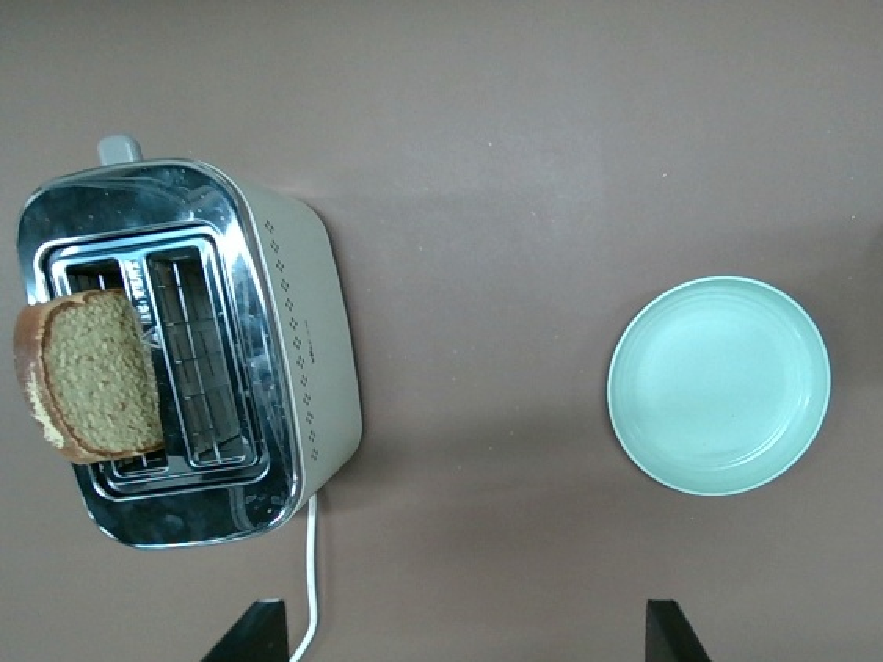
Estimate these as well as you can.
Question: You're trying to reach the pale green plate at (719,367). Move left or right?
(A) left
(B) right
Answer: (B) right

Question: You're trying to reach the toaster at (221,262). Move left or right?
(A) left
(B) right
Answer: (A) left

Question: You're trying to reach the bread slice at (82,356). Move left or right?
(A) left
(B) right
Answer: (A) left

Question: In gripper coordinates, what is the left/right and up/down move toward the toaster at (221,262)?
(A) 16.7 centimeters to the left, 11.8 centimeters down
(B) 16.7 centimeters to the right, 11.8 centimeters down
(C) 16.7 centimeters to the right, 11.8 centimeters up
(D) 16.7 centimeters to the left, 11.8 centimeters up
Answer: (D) 16.7 centimeters to the left, 11.8 centimeters up

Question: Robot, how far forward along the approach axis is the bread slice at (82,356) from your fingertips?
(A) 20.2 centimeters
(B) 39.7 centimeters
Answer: (A) 20.2 centimeters

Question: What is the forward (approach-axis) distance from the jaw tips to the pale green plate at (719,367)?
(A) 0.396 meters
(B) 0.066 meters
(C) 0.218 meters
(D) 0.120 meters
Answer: (A) 0.396 meters

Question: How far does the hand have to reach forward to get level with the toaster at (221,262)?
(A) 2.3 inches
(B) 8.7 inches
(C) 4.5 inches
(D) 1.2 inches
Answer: (B) 8.7 inches

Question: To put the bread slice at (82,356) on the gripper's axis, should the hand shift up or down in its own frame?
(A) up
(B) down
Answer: (A) up

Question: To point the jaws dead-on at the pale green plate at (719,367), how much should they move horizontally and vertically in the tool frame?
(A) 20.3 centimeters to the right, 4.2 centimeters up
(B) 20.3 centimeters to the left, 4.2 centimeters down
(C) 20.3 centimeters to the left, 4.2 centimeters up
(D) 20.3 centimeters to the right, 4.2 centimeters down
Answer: (A) 20.3 centimeters to the right, 4.2 centimeters up

